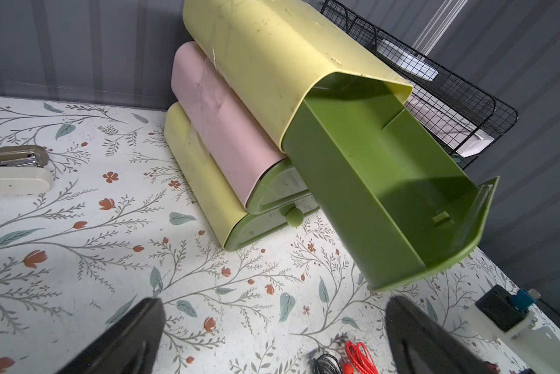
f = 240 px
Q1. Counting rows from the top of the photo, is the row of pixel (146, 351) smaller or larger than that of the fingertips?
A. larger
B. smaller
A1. A.

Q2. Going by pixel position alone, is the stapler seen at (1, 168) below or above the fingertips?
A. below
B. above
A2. B.

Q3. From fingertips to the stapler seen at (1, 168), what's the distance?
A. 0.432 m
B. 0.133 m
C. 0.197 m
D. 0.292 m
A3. D.

